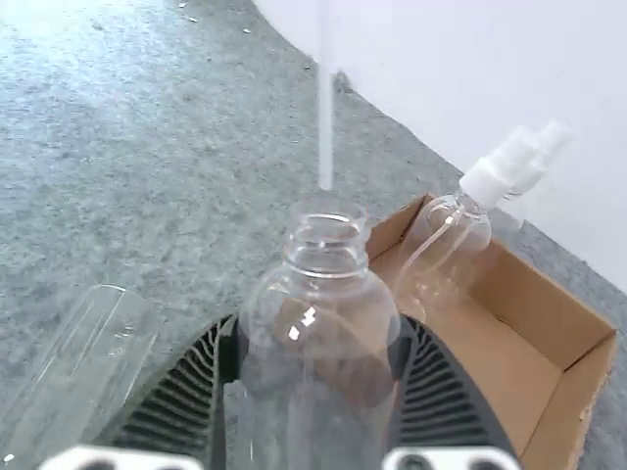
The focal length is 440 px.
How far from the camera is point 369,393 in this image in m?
0.111

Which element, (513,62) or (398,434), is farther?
(513,62)

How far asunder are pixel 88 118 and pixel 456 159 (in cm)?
35.3

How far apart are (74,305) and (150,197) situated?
98mm

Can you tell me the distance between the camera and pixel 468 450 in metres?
0.077

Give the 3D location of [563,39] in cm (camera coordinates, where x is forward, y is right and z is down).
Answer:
(37.5, 20.4, -16.6)

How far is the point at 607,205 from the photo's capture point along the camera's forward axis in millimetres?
399

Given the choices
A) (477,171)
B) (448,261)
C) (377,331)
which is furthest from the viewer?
(448,261)

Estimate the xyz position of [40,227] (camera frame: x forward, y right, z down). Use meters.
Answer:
(0.268, -0.171, -0.005)

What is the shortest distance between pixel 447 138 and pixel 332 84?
5.97 inches

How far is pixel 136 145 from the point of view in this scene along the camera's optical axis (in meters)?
0.346

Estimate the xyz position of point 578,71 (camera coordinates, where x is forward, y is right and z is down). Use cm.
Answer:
(37.6, 21.7, -13.9)

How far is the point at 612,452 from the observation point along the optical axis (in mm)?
276

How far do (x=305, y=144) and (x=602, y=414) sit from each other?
1.036 feet

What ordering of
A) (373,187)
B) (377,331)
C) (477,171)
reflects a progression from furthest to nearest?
1. (373,187)
2. (477,171)
3. (377,331)

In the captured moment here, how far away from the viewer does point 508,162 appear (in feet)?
0.710

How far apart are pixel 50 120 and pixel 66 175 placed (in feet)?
0.218

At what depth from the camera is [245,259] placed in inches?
11.73

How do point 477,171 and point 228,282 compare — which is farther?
point 228,282

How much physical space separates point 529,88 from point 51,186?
401mm

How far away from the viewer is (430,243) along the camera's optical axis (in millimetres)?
267

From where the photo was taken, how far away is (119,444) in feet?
0.249

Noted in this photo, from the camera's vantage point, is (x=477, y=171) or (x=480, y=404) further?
(x=477, y=171)
